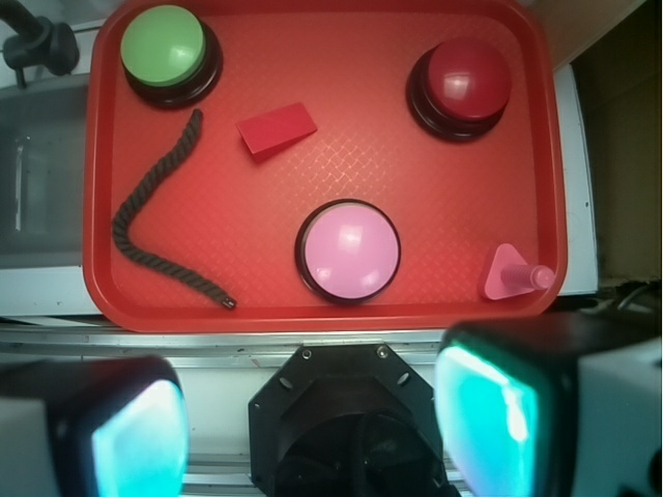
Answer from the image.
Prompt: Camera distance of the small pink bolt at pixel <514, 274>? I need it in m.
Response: roughly 0.269 metres

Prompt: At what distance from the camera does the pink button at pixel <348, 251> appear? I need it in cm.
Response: roughly 25.6 centimetres

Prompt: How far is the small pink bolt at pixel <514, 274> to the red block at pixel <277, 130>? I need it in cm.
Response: roughly 22.5 centimetres

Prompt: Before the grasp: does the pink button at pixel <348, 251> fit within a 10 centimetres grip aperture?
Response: yes

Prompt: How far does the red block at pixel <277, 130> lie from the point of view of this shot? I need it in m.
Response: roughly 0.279 metres

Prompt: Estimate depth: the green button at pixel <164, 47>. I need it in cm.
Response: roughly 26.2 centimetres

